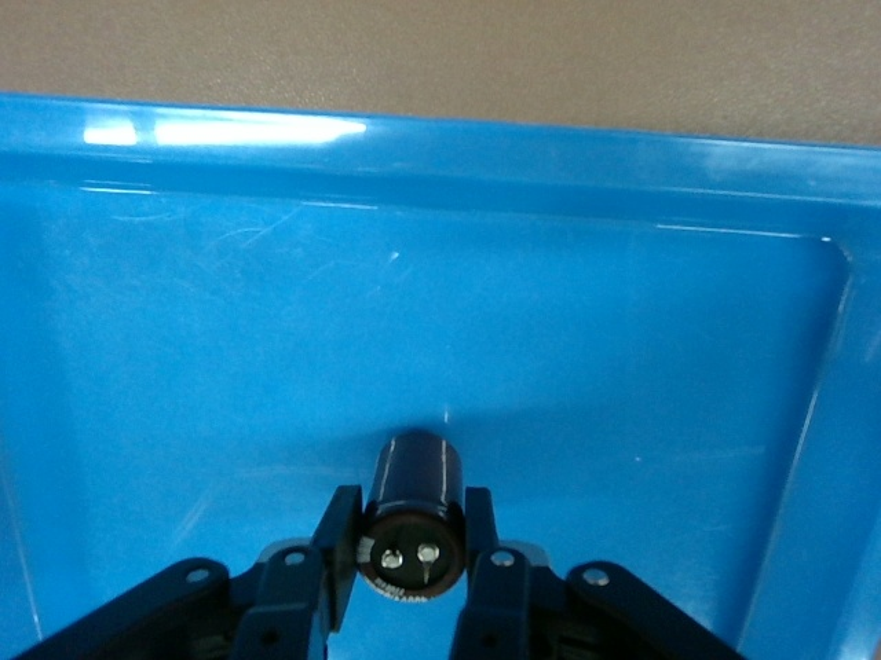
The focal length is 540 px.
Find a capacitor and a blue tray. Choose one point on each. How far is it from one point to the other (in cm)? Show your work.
Capacitor: at (410, 546), depth ≈ 14.0 cm
Blue tray: at (631, 319), depth ≈ 17.5 cm
Difference in the image plane ≈ 9.3 cm
Depth difference = 17.5 - 14.0 = 3.5 cm
Distance = sqrt(difference in the image plane^2 + depth difference^2) = sqrt(9.3^2 + 3.5^2) = 9.9 cm
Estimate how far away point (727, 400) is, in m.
0.18
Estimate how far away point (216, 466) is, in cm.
19.5
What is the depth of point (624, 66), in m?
0.15
